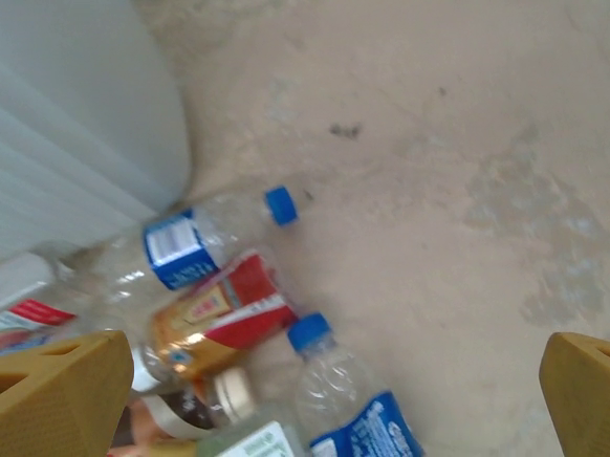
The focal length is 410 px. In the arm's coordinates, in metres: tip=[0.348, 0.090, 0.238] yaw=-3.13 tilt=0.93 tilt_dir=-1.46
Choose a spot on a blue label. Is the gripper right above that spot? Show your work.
Blue label: pixel (180, 262)
Spot straight below the gripper: (379, 388)
Offset right in the image ≈ -0.139 m
Offset up in the image ≈ 0.082 m
Image right, in the arm's axes = (cos(yaw), sin(yaw)) = (cos(-3.13), sin(-3.13)) = (-1.000, -0.012)
Image up, in the arm's axes = (-sin(yaw), cos(yaw)) = (0.012, -1.000)
Move = offset right · image right + offset up · image up = -0.139 · (-1.000, -0.012) + 0.082 · (0.012, -1.000) = (0.140, -0.080) m
New position = tip + move = (0.348, 0.090) + (0.140, -0.080) = (0.488, 0.010) m
Distance to move = √(0.140² + (-0.080)²) = 0.161 m
Lined up (within 0.02 m)? 0.161 ≥ 0.02, so no
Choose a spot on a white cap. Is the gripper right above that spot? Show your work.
White cap: pixel (232, 384)
Spot straight below the gripper: (379, 388)
Offset right in the image ≈ -0.098 m
Offset up in the image ≈ 0.001 m
Image right, in the arm's axes = (cos(yaw), sin(yaw)) = (cos(-3.13), sin(-3.13)) = (-1.000, -0.012)
Image up, in the arm's axes = (-sin(yaw), cos(yaw)) = (0.012, -1.000)
Move = offset right · image right + offset up · image up = -0.098 · (-1.000, -0.012) + 0.001 · (0.012, -1.000) = (0.098, 0.000) m
New position = tip + move = (0.348, 0.090) + (0.098, 0.000) = (0.446, 0.090) m
Distance to move = √(0.098² + 0.000²) = 0.098 m
Lined up (within 0.02 m)? 0.098 ≥ 0.02, so no
